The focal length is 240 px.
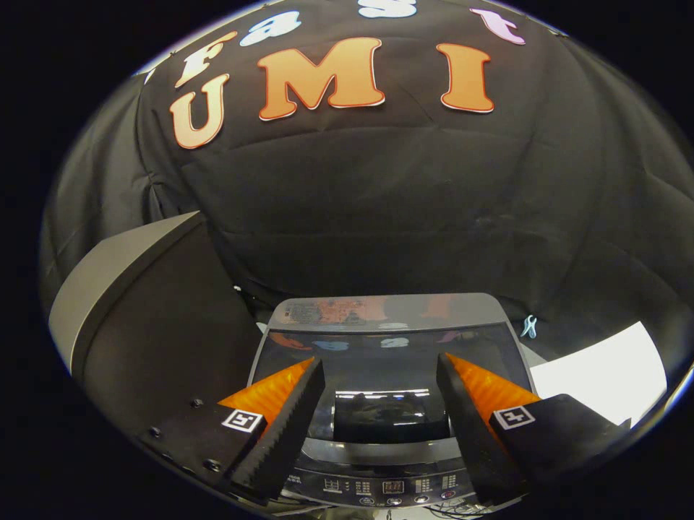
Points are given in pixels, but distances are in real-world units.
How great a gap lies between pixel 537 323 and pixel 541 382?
87.3 centimetres

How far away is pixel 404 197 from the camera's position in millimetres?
695

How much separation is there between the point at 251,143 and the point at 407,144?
0.498 m

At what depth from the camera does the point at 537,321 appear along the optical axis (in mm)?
885

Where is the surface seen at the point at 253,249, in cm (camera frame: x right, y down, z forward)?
(-40.2, -5.4, 95.9)

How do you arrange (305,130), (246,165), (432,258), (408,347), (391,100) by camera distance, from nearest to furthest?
(408,347)
(391,100)
(305,130)
(246,165)
(432,258)

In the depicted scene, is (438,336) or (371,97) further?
(371,97)

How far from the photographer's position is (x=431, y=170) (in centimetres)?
62.6

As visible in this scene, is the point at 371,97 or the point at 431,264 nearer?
the point at 371,97

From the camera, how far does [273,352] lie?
31.4 cm

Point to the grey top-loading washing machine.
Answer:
(386, 361)

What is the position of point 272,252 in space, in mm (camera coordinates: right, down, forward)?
(-308, -37, 941)

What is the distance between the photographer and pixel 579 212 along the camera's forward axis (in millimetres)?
524

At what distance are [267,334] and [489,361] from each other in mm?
332

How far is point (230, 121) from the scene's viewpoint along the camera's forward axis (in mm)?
596

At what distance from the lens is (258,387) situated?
0.105 metres

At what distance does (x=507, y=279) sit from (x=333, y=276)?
730mm

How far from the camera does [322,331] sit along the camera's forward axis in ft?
1.087
